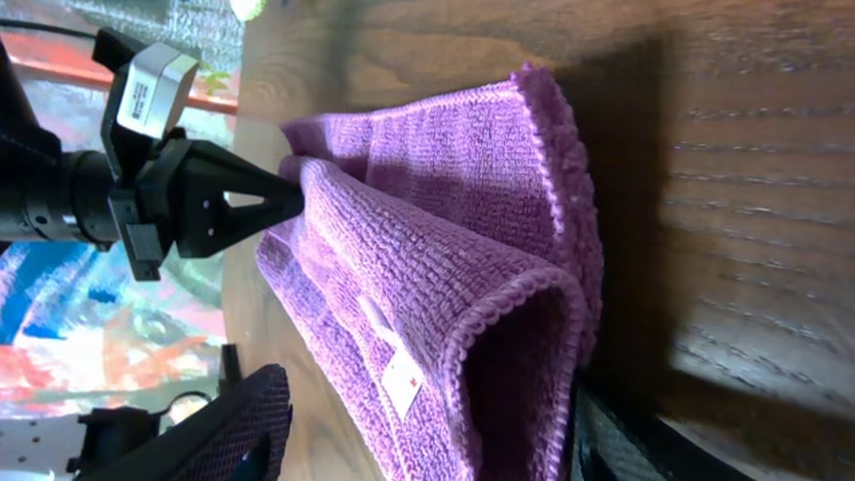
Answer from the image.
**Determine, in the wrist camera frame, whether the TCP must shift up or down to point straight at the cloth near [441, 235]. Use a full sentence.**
To face the cloth near [441, 235] head-on, the arm should shift in its camera frame up.

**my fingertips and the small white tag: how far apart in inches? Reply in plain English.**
Straight-line range from the fingertips to the small white tag: 1.3 inches.

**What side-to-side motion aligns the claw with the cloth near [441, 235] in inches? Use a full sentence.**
The side-to-side move that centers the gripper on the cloth near [441, 235] is 0.2 inches to the right.

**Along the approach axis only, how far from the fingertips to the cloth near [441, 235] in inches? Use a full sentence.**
The gripper's remaining advance to be level with the cloth near [441, 235] is 1.1 inches.

